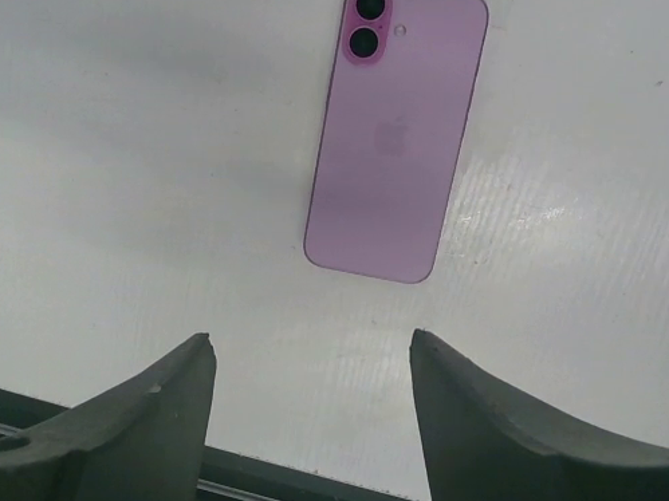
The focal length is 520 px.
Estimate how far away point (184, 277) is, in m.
0.301
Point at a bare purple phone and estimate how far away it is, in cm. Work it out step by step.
Pixel: (400, 101)
Opposite edges: (325, 117), (459, 142)
Size in the image = √((459 − 325)² + (142 − 117)²) = 136 px
Actual size ≈ 7.0 cm
Depth = focal length × actual size / size in the image = 520 × 7.0 / 136 = 26.8 cm
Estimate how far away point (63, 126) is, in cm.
28.9
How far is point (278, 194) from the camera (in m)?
0.286
